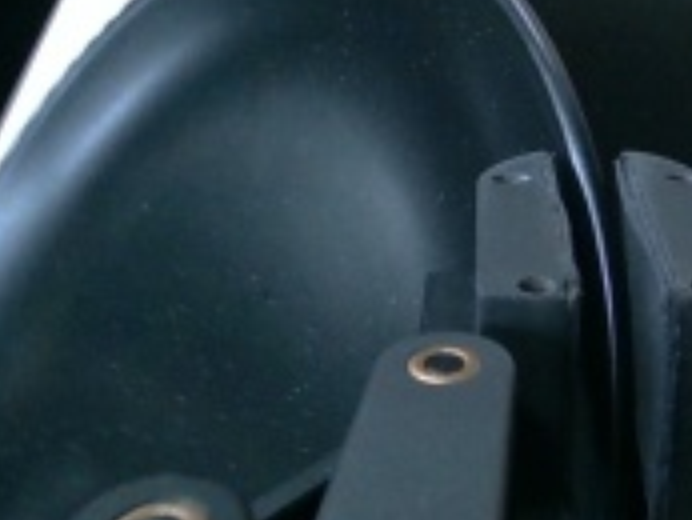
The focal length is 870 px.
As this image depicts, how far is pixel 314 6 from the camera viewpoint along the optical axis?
185mm

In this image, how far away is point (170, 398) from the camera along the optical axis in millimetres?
195

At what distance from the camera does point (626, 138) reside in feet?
0.422

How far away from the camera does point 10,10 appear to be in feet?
2.888

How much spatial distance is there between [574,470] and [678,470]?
0.011 meters

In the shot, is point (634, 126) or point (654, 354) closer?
point (654, 354)

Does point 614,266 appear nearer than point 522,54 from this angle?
Yes

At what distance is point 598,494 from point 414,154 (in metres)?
0.090

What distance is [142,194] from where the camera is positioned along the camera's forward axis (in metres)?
0.221

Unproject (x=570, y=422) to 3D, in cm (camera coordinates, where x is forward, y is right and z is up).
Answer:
(7.8, 2.0, -1.5)

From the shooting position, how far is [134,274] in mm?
216

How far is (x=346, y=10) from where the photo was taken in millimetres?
177

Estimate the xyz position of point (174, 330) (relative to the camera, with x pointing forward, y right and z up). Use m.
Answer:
(0.201, -0.036, -0.015)

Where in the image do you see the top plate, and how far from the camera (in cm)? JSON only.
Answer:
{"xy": [250, 278], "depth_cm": 18.8}

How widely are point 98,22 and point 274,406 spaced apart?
0.494m

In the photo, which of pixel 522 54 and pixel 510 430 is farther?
pixel 522 54

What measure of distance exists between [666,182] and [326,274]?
0.091 m

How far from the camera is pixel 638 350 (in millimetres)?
82
